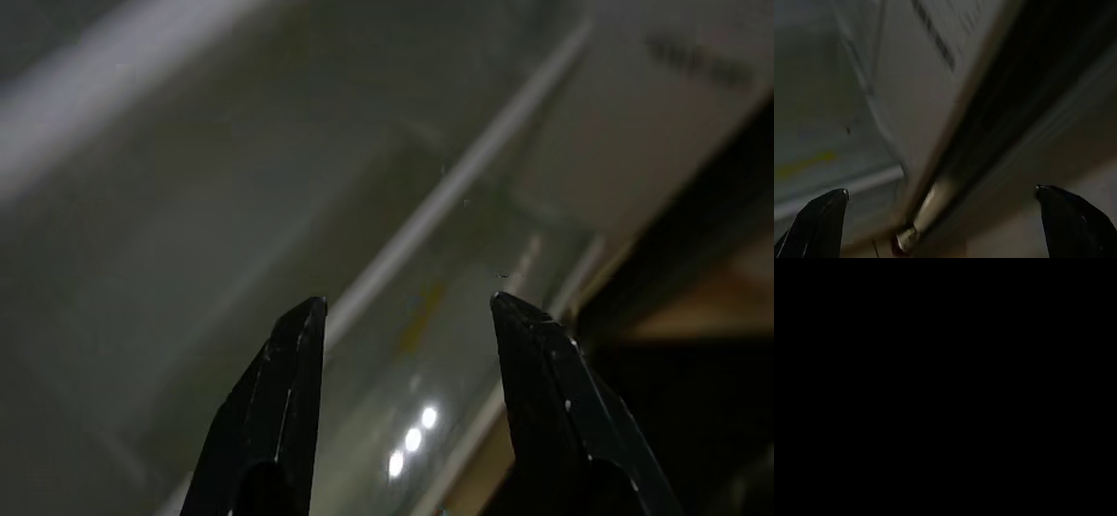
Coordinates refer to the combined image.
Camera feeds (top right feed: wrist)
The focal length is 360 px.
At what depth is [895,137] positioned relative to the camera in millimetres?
405

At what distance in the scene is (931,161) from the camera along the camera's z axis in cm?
34.1

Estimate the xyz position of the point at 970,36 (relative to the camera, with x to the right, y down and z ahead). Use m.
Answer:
(0.012, -0.047, 0.186)

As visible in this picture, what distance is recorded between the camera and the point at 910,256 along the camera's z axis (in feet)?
2.164

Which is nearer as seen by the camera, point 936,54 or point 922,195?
point 936,54

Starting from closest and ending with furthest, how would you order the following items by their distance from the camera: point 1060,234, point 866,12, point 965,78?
point 1060,234, point 965,78, point 866,12

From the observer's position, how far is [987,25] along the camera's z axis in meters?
0.169

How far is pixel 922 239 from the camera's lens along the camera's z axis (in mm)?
502

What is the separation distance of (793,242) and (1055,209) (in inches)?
2.69

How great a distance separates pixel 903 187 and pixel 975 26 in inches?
11.86

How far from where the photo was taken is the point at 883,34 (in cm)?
31.7

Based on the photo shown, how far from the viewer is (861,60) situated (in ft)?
1.370

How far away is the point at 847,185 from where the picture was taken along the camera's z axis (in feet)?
1.262

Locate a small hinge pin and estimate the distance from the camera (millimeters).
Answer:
(907, 239), 652 millimeters

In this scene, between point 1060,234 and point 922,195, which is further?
point 922,195

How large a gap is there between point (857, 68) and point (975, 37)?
0.952ft

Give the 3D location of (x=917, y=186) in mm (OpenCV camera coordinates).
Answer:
(-32, 65, 404)

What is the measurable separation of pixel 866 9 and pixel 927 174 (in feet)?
0.574
